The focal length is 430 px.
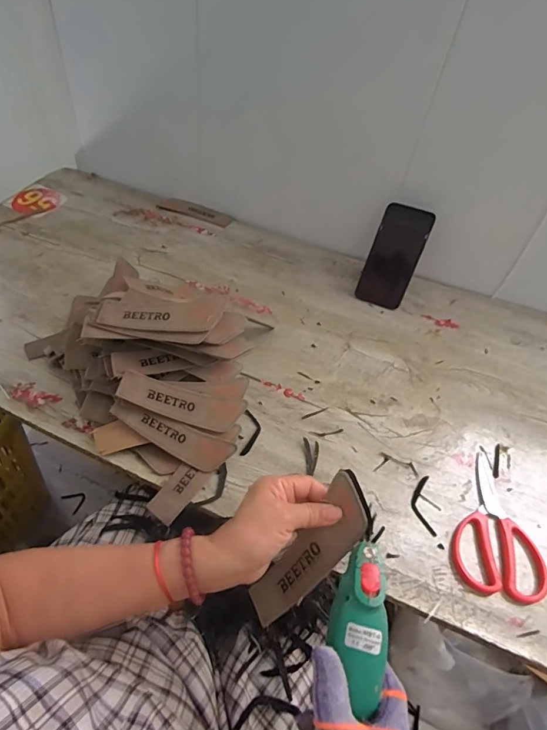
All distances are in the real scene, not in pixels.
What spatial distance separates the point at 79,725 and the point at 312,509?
0.22 metres

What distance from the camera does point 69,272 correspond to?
789mm

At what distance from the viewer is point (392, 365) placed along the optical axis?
28.25 inches

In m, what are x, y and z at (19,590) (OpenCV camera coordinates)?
(-0.211, 0.186, 0.323)

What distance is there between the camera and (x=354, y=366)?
2.310 feet

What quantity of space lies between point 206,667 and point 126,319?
403 mm

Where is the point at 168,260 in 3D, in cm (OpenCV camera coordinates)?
(-21.9, -20.5, 84.6)

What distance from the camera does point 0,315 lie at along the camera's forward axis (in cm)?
68.2

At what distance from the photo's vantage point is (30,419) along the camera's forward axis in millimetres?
559

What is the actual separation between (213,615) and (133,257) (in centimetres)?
65.5

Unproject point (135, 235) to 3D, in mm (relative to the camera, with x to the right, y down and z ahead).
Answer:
(-299, -269, 884)

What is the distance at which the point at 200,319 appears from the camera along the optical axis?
0.51 metres

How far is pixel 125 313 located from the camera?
533mm

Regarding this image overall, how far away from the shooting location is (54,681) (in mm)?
241

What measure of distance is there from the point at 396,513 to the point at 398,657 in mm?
496

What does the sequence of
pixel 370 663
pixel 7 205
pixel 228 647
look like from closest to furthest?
pixel 370 663 < pixel 228 647 < pixel 7 205

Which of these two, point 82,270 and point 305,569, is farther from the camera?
point 82,270

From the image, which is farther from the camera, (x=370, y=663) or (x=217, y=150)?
(x=217, y=150)

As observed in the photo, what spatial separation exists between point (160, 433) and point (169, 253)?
1.485ft

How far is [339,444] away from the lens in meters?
0.60

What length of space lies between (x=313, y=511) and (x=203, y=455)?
20.9 centimetres

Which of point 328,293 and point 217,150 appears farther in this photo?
point 217,150

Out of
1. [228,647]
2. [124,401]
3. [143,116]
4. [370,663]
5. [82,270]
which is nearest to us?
[370,663]
